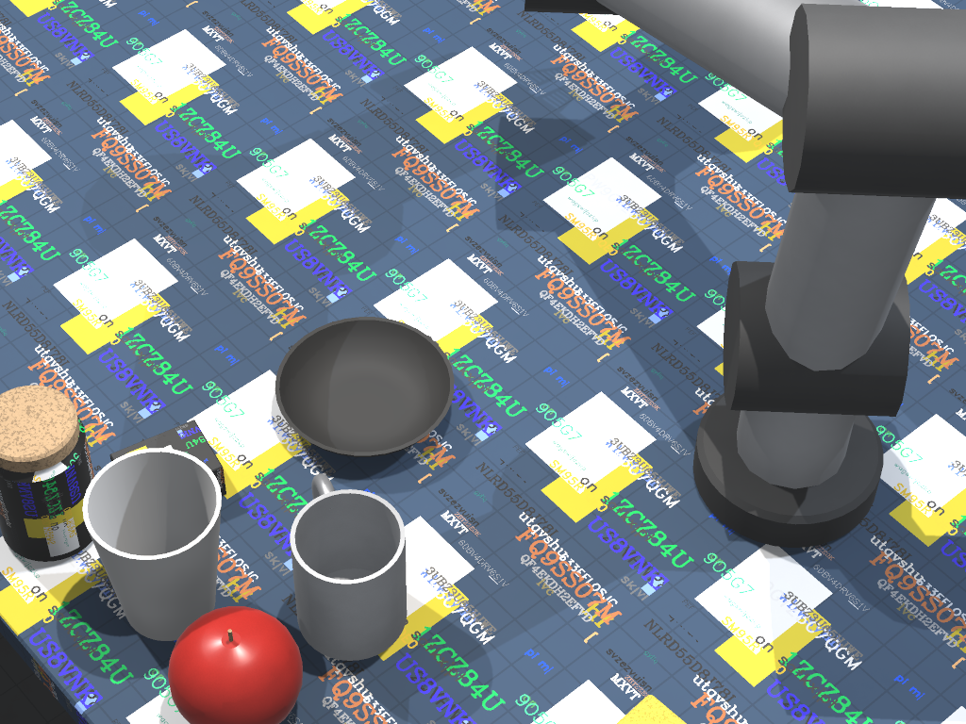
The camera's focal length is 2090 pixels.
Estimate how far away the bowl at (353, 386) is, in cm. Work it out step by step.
Real span ≈ 12.4 cm
Edge pixels: (275, 386), (454, 386)
Span in the image = 454 - 275 = 179 px
Distance from the camera = focal length × real span / span in the image = 2090 × 12.4 / 179 = 144.8 cm
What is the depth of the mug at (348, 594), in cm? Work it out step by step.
Real span ≈ 11.1 cm
Edge pixels: (346, 490), (350, 660)
Span in the image = √((350 - 346)² + (660 - 490)²) = 170 px
Distance from the camera = focal length × real span / span in the image = 2090 × 11.1 / 170 = 136.5 cm
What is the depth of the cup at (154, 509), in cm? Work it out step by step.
Real span ≈ 11.6 cm
Edge pixels: (129, 452), (201, 615)
Span in the image = √((201 - 129)² + (615 - 452)²) = 178 px
Distance from the camera = focal length × real span / span in the image = 2090 × 11.6 / 178 = 136.2 cm
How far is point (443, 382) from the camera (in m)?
1.461
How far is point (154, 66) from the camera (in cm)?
169.3
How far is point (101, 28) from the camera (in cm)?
172.1
